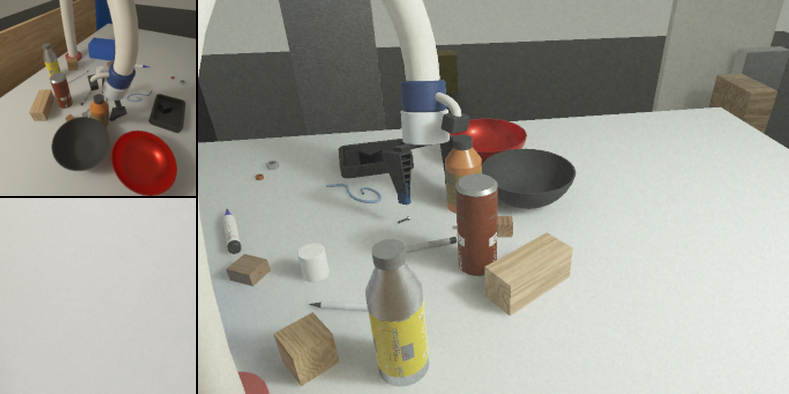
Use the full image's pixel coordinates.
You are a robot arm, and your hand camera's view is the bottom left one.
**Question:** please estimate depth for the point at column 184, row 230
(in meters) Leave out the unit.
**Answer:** 0.151

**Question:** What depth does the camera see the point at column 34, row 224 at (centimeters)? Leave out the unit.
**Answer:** 14.4

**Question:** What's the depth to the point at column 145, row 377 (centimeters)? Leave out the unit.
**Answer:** 15.3

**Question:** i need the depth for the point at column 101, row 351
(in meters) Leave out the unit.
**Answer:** 0.150

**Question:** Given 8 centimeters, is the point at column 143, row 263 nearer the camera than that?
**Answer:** no

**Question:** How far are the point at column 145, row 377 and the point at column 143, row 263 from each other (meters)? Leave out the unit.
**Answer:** 0.028

